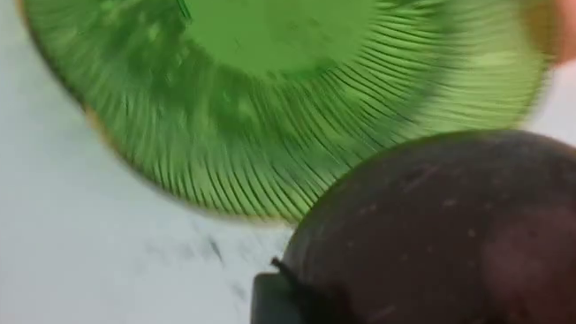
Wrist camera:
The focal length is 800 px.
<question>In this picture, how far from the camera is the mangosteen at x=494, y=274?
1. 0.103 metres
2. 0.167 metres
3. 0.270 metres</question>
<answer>1</answer>
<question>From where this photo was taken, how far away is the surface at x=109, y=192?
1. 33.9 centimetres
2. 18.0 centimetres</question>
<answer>1</answer>
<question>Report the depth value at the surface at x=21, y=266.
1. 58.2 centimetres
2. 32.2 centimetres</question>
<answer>2</answer>
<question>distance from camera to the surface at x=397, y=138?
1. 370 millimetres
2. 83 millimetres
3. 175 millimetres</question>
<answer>1</answer>
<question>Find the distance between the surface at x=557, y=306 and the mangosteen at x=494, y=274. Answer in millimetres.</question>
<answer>8 millimetres</answer>
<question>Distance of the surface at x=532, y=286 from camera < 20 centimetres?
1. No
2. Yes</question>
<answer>2</answer>
